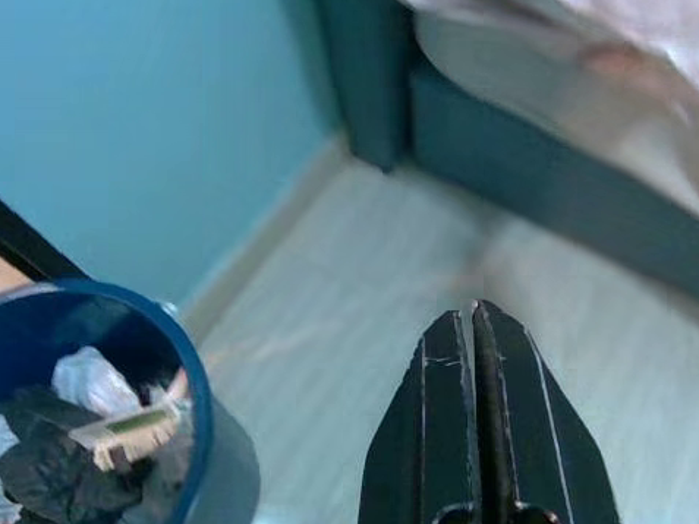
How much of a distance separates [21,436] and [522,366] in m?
0.626

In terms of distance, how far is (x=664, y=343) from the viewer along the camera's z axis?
76.6cm

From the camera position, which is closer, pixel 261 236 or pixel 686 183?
pixel 686 183

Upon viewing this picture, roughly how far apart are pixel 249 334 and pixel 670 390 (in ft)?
1.865

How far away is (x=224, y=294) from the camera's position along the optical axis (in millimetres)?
885

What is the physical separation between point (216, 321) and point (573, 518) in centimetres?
84.9

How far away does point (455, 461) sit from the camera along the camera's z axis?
0.231 ft

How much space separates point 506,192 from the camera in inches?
34.06

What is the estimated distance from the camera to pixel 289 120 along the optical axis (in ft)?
2.604

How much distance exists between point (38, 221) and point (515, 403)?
1.961 ft

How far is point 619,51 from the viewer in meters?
0.468

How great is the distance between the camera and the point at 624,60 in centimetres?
47.2

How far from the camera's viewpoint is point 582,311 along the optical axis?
80.5 cm

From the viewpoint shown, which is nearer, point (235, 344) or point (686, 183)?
point (686, 183)

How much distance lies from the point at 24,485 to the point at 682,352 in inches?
29.83

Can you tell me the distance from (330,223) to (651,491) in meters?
0.561

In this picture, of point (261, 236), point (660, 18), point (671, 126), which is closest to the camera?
point (660, 18)

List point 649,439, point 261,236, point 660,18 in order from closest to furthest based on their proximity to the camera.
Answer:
point 660,18, point 649,439, point 261,236

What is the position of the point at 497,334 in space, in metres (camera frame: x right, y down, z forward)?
(0.022, 0.011, 0.088)

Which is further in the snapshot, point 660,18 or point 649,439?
point 649,439

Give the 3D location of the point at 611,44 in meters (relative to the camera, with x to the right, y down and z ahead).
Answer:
(0.214, -0.178, 0.470)

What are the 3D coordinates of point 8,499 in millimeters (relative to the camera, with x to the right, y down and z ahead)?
(-316, 221, 583)

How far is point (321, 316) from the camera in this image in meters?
0.857
